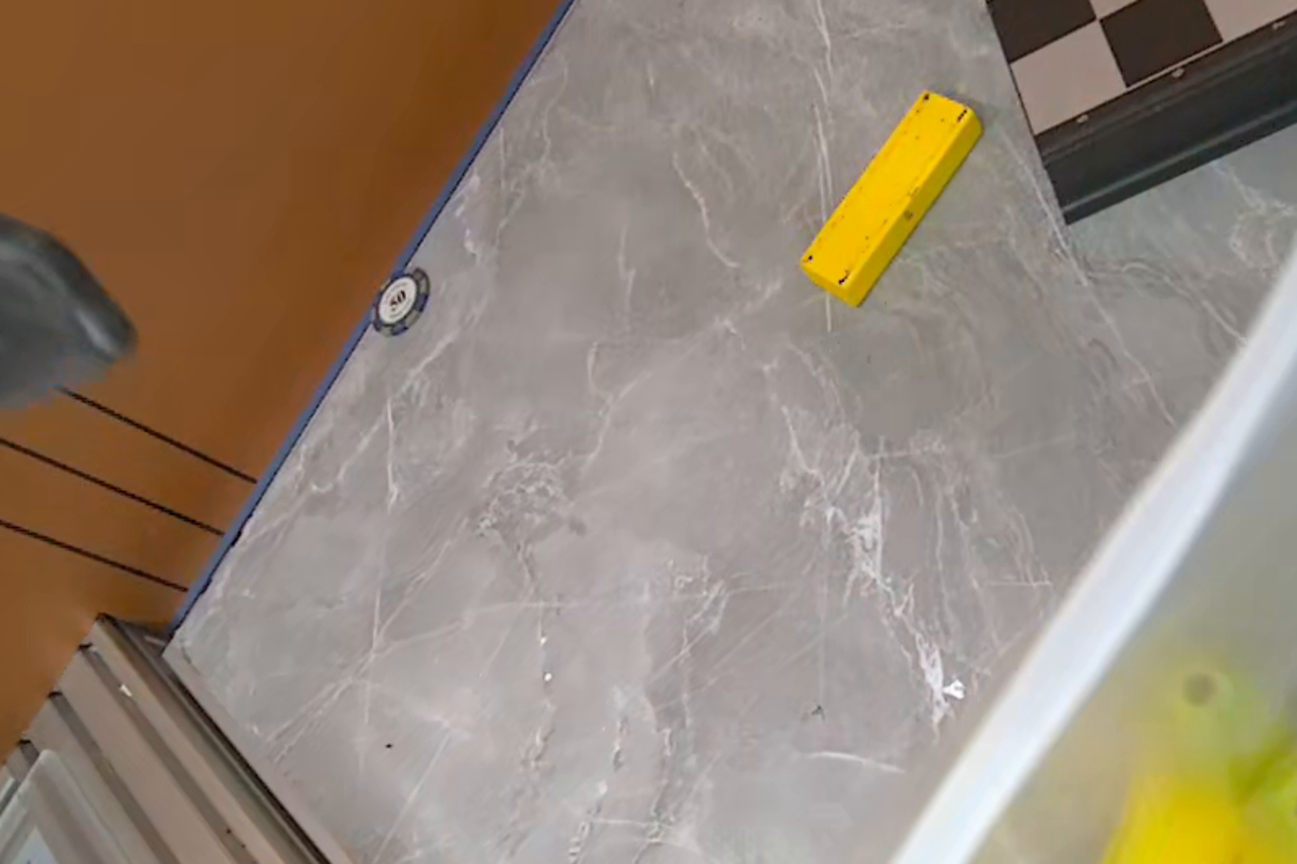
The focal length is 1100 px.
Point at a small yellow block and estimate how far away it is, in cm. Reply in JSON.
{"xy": [934, 137], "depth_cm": 46.9}
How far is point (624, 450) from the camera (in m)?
0.504
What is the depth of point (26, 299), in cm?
12.7
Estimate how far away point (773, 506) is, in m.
0.456
